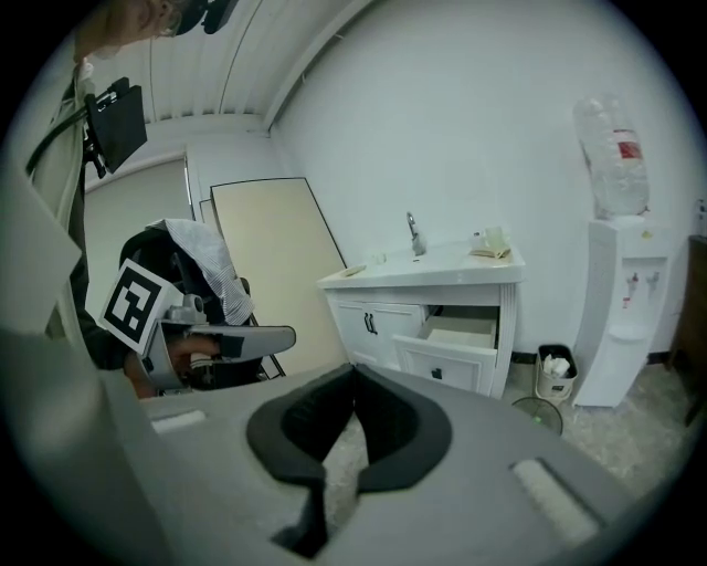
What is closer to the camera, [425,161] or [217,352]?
[217,352]

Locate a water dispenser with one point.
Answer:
(624, 299)

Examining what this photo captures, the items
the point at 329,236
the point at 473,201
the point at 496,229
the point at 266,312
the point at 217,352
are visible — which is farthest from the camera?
the point at 329,236

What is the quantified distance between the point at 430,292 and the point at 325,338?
0.946 meters

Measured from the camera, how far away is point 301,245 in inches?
52.21

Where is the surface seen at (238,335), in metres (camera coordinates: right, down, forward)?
(-0.102, 0.047, 0.125)

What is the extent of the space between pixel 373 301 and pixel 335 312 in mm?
365

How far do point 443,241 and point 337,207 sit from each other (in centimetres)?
90.5

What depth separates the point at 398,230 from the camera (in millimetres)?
1066

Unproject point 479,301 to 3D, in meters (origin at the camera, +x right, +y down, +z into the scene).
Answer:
(0.400, 0.062, 0.459)

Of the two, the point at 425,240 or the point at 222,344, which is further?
the point at 425,240

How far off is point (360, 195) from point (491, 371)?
1.243 meters

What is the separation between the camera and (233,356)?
12.2 cm

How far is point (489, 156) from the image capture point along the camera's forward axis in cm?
55.0

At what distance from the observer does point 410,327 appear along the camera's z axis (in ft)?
2.276

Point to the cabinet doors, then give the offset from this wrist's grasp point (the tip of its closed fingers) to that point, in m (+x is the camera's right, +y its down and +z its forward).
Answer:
(369, 323), offset (0.085, 0.168, 0.763)

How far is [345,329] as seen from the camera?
3.487ft

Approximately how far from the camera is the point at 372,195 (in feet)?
3.568

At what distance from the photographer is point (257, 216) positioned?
1159 millimetres
